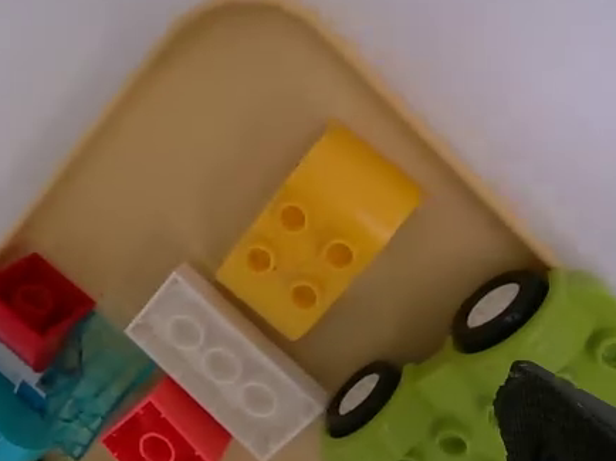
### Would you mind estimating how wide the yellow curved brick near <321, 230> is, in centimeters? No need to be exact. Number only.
3

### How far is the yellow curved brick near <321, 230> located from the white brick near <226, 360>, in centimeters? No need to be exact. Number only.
6

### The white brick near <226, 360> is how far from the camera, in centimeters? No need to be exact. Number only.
18

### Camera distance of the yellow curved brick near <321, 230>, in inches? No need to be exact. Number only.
6

